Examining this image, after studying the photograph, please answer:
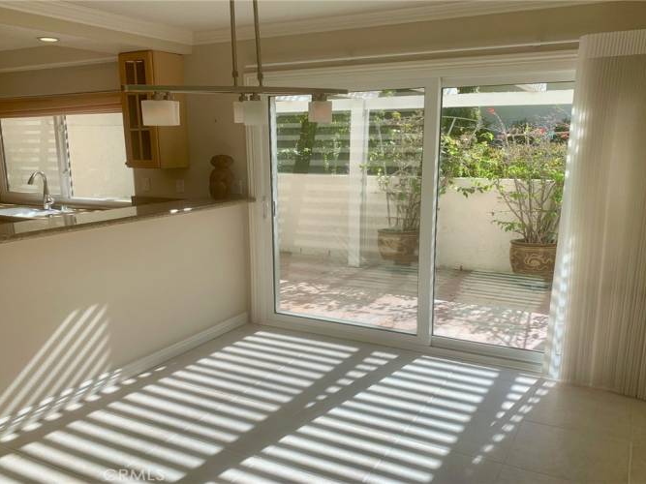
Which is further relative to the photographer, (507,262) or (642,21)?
(507,262)

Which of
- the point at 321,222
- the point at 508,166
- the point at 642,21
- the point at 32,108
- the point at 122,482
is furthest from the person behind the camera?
the point at 32,108

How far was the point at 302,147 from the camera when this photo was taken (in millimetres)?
3985

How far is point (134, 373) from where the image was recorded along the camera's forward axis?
3.39 m

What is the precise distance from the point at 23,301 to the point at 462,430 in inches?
95.3

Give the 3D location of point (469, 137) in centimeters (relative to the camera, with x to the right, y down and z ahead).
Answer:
(98, -70, 345)

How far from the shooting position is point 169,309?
3639 mm

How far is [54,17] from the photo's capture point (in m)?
3.11

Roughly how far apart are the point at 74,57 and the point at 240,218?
199cm

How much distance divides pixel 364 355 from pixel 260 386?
0.84 m

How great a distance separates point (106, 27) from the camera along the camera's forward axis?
3431 mm

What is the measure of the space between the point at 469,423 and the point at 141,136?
318 cm

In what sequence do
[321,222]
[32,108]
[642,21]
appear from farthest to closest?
[32,108], [321,222], [642,21]

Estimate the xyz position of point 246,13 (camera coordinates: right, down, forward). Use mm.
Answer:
(-505, -1507, 3356)

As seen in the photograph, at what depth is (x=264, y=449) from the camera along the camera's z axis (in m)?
2.55

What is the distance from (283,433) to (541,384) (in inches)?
65.7

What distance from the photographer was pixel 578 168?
298 cm

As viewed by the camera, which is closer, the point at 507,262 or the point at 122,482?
the point at 122,482

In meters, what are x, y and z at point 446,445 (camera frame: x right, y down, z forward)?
(0.62, 1.02, 2.59)

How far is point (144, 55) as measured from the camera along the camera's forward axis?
385cm

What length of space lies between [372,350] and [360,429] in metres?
1.07

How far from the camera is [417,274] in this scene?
12.3 ft

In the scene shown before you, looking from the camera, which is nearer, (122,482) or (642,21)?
(122,482)
